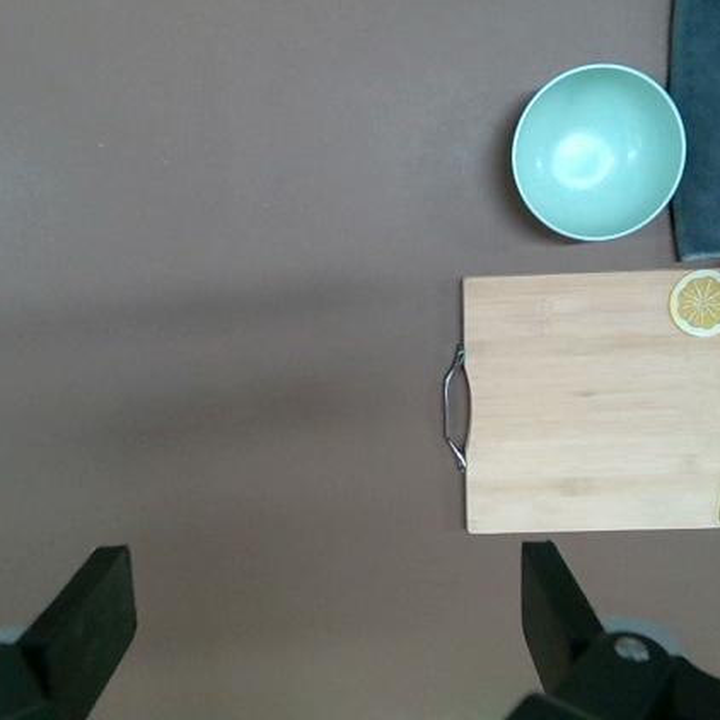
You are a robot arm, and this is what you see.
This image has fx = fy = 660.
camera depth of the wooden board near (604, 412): 23 inches.
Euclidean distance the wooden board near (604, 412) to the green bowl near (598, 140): 9 inches.
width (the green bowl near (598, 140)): 5 inches.
